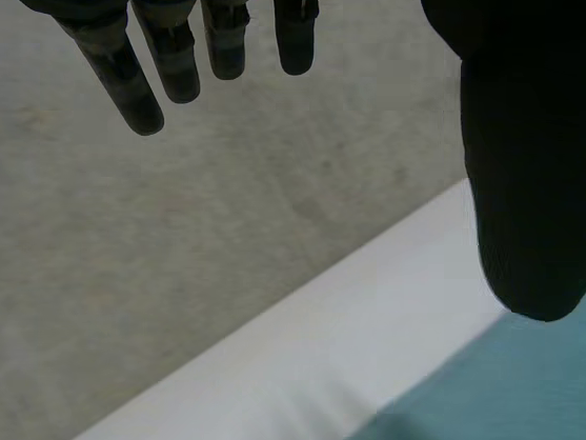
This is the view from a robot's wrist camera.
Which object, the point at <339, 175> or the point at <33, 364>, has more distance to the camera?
the point at <339, 175>
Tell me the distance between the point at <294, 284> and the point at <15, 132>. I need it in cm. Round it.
45 centimeters
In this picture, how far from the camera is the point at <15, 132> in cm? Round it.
57 centimeters
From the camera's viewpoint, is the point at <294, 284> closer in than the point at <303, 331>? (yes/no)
no
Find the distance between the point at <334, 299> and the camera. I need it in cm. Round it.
55 centimeters
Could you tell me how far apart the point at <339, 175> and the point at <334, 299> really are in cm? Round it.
24 centimeters
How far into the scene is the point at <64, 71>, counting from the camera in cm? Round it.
58 centimeters
